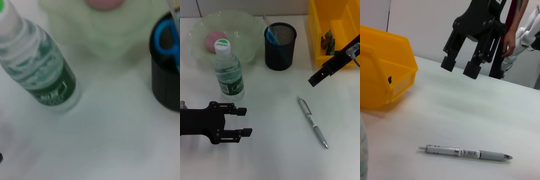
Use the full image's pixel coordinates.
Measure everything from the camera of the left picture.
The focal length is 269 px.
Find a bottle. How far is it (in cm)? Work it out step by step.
Position in the image: (32, 66)
Opposite edges: (7, 73), (47, 33)
Apparent size = sqrt((47 - 7)^2 + (73 - 33)^2) = 57 px
Actual size: about 5.7 cm
Distance = focal length * actual size / apparent size = 269 * 5.7 / 57 = 26.9 cm
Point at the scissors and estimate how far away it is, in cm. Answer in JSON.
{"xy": [172, 39], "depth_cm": 28.0}
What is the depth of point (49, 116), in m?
0.37
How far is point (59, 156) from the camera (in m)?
0.34
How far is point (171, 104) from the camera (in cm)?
31.9
